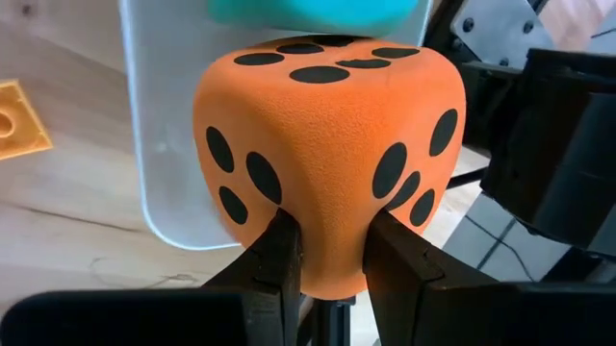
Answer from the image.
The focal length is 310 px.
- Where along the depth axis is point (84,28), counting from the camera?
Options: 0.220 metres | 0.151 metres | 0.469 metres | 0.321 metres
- 0.151 metres
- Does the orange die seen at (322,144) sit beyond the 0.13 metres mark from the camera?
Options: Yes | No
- No
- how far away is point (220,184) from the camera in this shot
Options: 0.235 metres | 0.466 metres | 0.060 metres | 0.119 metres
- 0.119 metres
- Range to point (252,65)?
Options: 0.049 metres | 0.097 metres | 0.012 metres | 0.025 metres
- 0.097 metres
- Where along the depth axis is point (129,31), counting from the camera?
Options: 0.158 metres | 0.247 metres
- 0.158 metres
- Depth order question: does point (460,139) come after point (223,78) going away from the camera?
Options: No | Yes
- Yes
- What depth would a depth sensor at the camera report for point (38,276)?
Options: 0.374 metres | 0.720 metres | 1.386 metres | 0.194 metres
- 0.194 metres
